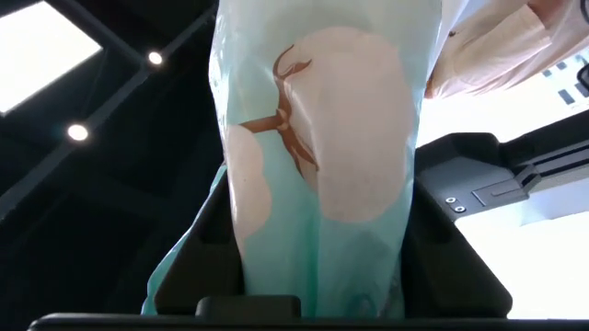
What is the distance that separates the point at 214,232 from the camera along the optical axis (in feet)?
0.276

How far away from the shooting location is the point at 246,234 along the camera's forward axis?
7.7 cm
